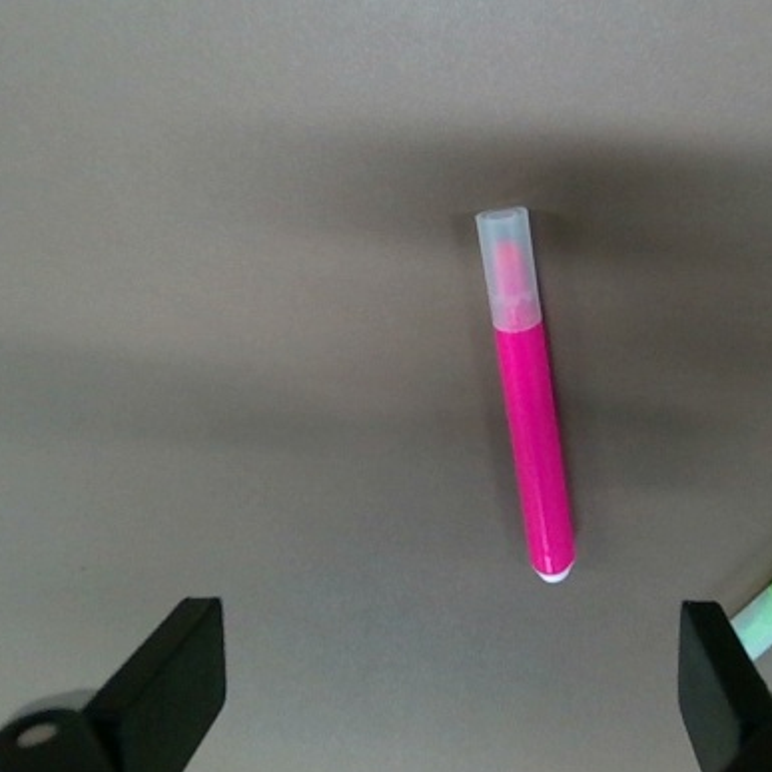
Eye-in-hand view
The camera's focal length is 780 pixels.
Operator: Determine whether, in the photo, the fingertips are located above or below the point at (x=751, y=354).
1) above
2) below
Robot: 2
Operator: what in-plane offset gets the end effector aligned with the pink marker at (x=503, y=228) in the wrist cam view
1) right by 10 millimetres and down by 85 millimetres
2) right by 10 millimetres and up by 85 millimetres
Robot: 2
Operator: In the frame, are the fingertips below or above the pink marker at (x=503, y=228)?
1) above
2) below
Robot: 2
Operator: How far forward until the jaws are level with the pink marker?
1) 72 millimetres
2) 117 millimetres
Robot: 1
